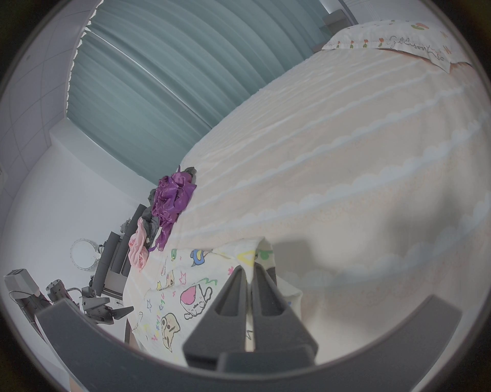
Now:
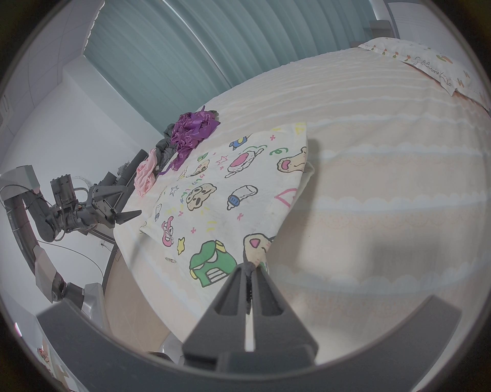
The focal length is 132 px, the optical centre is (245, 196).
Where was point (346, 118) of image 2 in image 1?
[347, 188]
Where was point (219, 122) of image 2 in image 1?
[195, 186]
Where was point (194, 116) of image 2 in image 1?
[170, 181]
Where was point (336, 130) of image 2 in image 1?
[334, 224]
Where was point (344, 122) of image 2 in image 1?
[345, 200]
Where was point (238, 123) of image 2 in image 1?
[210, 193]
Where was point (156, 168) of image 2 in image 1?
[147, 240]
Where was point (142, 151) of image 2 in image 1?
[141, 206]
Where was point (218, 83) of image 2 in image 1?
[197, 125]
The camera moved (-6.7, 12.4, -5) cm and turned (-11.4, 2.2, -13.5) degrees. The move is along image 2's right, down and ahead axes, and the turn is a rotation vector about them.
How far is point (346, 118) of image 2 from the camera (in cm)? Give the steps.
Same point in image 1: (347, 188)
Lens distortion: too large to triangulate
Depth by eye ≈ 16.7 cm
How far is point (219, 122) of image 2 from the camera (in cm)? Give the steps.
Same point in image 1: (195, 186)
Lens distortion: too large to triangulate
Depth by eye ≈ 46.9 cm
